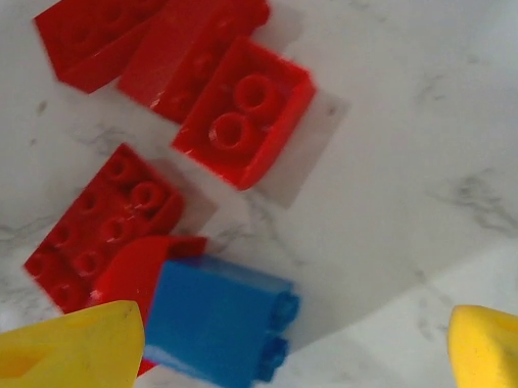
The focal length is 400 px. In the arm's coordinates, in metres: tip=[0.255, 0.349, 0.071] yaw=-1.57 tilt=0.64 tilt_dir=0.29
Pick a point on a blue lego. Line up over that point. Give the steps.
Blue lego: pixel (219, 319)
Going straight down, the gripper lands at: (328, 295)
Gap right in the picture ≈ -0.029 m
Gap up in the picture ≈ -0.005 m
Picture right, in the arm's axes = (cos(yaw), sin(yaw)) = (cos(-1.57), sin(-1.57)) = (0.001, -1.000)
Picture up, in the arm's axes = (-sin(yaw), cos(yaw)) = (1.000, 0.001)
Move = gap right * picture right + gap up * picture up = -0.029 * (0.001, -1.000) + (-0.005) * (1.000, 0.001) = (-0.005, 0.029) m
New position = tip + move = (0.255, 0.349) + (-0.005, 0.029) = (0.250, 0.378) m
Distance to move = sqrt((-0.005)^2 + 0.029^2) = 0.029 m
Already lined up (within 0.02 m)? 0.029 >= 0.02, so no
